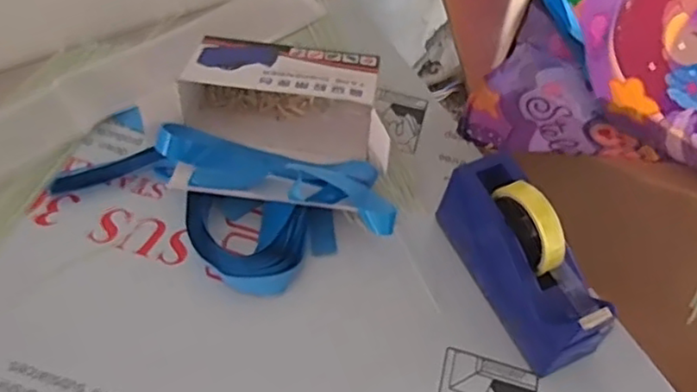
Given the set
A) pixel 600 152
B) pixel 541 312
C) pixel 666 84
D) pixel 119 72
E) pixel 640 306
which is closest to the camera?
pixel 541 312

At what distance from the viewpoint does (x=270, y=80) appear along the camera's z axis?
688 mm

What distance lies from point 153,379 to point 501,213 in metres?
0.36

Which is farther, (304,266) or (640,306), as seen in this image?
(640,306)

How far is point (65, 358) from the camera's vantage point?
61.2 cm

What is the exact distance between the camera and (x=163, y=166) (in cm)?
73.1

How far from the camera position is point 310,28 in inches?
34.32

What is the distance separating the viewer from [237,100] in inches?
30.58

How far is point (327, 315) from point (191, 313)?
0.439ft

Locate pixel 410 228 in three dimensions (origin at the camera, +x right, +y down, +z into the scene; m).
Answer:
(0.068, 0.035, 0.705)

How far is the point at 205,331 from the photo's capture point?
627 millimetres

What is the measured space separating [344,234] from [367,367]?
0.15 meters

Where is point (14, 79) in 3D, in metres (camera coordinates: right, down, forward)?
(-0.416, -0.144, 0.802)

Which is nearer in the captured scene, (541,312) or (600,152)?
(541,312)

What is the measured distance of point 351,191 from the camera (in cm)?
66.0

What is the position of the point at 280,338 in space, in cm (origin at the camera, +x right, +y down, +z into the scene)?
(-6.5, 13.7, 62.0)

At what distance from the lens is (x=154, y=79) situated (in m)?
0.81

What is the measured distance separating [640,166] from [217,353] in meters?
0.50

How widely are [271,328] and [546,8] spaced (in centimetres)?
56.2

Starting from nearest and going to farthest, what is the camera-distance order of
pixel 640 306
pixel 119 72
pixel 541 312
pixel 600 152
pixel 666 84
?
pixel 541 312
pixel 666 84
pixel 600 152
pixel 119 72
pixel 640 306

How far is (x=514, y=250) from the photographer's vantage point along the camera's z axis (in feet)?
1.97

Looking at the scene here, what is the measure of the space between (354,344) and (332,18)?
473 millimetres

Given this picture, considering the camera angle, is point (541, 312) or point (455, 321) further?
point (455, 321)
